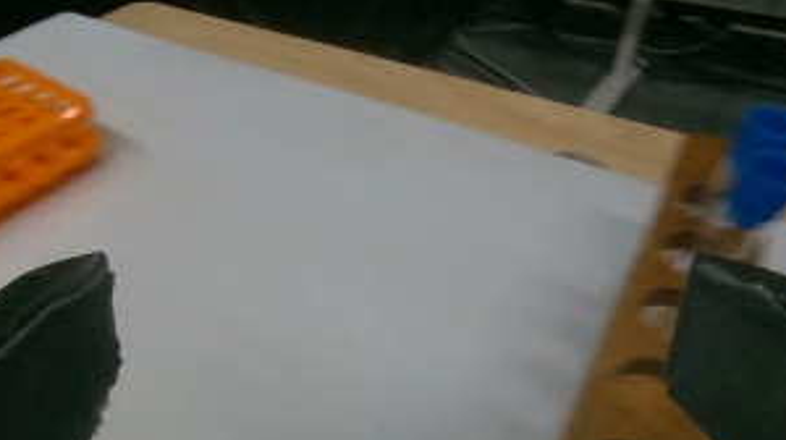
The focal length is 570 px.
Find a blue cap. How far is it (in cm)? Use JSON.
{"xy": [771, 171], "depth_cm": 15.7}
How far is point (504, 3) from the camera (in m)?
2.039
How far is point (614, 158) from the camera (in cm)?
39.8
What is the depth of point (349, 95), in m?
0.445
